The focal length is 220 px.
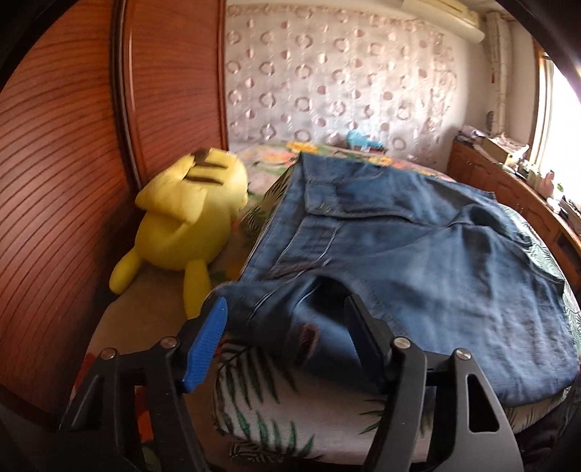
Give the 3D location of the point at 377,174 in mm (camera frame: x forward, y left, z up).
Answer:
(370, -170, 128)

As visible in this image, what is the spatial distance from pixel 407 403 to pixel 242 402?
0.355 ft

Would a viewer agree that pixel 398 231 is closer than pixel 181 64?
Yes

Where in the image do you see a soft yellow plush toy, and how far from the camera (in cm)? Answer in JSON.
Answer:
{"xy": [189, 221], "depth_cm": 36.8}

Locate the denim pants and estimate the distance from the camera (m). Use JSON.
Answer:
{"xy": [417, 261], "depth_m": 0.171}

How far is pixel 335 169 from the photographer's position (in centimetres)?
37.6

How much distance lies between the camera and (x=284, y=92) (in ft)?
5.066

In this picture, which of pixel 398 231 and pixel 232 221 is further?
pixel 232 221

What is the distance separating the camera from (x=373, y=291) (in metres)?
0.149

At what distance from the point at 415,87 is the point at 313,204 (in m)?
1.948

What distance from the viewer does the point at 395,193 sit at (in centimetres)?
32.2

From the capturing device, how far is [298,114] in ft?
5.418

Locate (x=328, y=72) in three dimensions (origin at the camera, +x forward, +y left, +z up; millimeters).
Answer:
(1388, -351, 1382)

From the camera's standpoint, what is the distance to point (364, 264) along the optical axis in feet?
0.551

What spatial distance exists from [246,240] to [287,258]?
35.2cm

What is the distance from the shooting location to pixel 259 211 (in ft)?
1.677

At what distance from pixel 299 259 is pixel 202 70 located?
928 mm

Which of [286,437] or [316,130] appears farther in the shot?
[316,130]

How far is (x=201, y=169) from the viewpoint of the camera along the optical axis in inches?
19.48
